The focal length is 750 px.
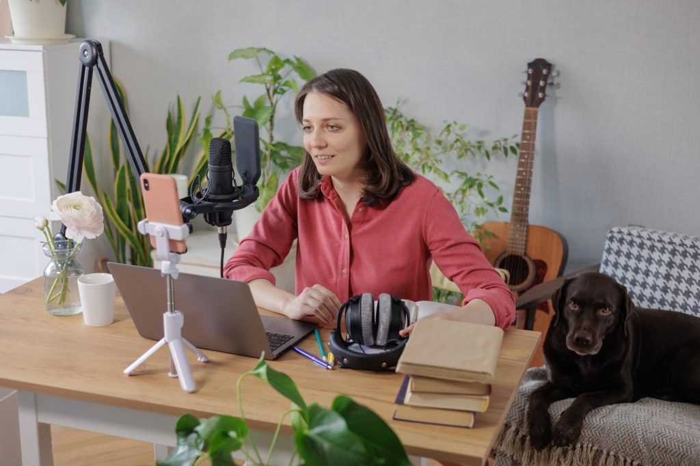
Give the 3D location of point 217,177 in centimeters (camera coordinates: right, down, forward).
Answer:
(-27, -11, 154)

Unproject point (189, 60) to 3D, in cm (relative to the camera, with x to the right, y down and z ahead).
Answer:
(-78, -83, 361)

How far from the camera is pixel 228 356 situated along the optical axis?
5.03ft

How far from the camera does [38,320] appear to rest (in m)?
1.71

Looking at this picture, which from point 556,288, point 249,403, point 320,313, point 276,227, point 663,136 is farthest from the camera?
point 663,136

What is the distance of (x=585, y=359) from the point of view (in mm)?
2080

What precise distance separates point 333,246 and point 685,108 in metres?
1.80

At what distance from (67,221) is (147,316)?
284 millimetres

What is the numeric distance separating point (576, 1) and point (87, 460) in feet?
8.35

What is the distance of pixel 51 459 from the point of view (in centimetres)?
156

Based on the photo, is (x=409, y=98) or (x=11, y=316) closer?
(x=11, y=316)

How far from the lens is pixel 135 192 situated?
362cm

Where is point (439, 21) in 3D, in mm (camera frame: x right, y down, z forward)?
(385, -913, 3225)

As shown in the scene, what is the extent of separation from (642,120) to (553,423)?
1.54 metres

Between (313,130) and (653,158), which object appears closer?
(313,130)

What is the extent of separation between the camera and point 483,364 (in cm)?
127

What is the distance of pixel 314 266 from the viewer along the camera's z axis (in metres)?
2.04

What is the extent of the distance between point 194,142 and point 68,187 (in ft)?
6.07

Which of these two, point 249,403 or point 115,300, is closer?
point 249,403

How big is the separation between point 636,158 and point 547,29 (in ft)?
2.14

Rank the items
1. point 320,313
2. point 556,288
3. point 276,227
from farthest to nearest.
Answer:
point 556,288 → point 276,227 → point 320,313

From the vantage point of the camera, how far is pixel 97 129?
364 centimetres

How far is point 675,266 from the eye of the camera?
249 cm
